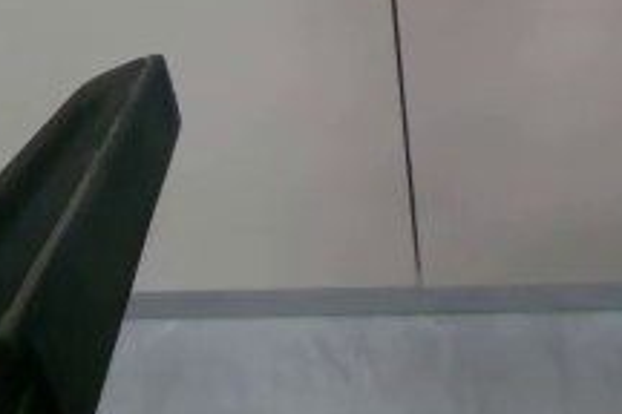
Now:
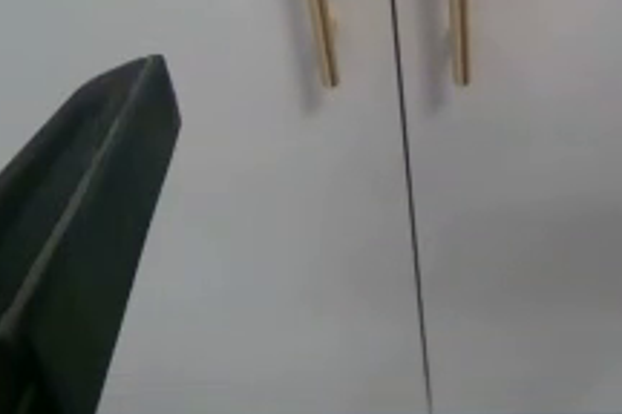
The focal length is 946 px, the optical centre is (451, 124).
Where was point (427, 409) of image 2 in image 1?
[416, 278]
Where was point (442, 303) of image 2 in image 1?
[430, 119]
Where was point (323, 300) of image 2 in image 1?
[286, 114]
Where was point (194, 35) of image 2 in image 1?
out of view
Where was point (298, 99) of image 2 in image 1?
out of view
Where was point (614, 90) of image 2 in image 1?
out of view
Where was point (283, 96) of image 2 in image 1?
out of view
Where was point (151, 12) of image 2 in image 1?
out of view
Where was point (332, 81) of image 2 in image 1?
out of view
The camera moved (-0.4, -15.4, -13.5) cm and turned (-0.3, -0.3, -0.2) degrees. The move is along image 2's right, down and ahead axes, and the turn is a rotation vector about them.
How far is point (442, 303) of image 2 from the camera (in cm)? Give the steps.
Same point in image 1: (430, 119)
Lens distortion: small
Corrected for the turn = (430, 119) rotated by (0.3, 0.3, 0.2) degrees = (435, 114)
Disparity in y = 114 − 303 = -189 px
Pixels from centre = 114 − 124 = -10 px
Depth = (focal length × move down − pixels from centre × move ahead) / disparity = (946 × (-15.4) − (-10) × (-13.5)) / (-189) = (-14568.4 − 135) / (-189) = -14703.4 / (-189) = 77.8 cm
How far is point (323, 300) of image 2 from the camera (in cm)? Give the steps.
Same point in image 1: (286, 114)
Lens distortion: small
Corrected for the turn = (286, 114) rotated by (0.3, 0.3, 0.2) degrees = (291, 108)
Disparity in y = 108 − 300 = -192 px
Pixels from centre = 108 − 124 = -16 px
Depth = (focal length × move down − pixels from centre × move ahead) / disparity = (946 × (-15.4) − (-16) × (-13.5)) / (-192) = (-14568.4 − 216) / (-192) = -14784.4 / (-192) = 77.0 cm
